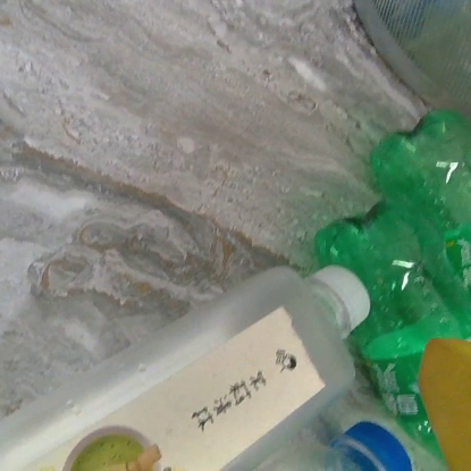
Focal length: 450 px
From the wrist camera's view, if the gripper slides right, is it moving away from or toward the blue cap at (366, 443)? toward
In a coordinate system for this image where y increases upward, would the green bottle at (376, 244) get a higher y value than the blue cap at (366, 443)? yes
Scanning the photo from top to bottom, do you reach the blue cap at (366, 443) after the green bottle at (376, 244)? yes
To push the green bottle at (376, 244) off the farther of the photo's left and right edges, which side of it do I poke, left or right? right
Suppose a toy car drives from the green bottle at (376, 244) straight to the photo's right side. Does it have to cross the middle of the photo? no
